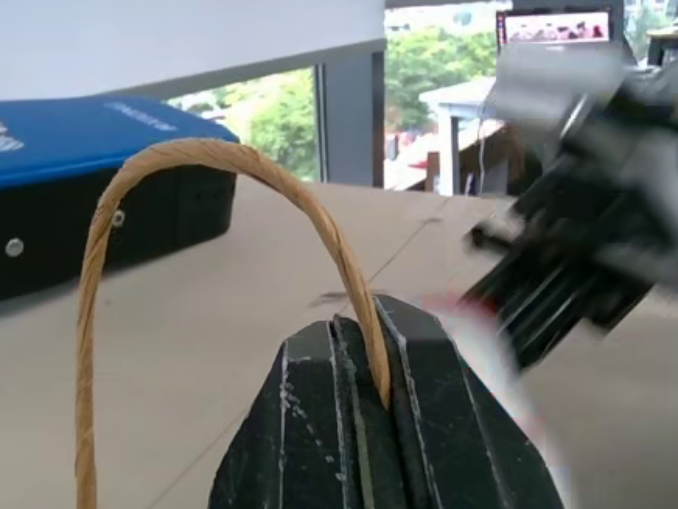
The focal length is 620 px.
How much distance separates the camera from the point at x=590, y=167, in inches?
About 8.5 inches.
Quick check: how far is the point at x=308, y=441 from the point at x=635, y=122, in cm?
About 19.1 centimetres.
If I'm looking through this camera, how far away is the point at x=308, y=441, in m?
About 0.061 metres.
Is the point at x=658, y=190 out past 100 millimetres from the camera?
Yes.
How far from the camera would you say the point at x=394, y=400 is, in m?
About 0.068 metres.
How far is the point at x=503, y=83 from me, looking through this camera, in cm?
About 22.0 centimetres.
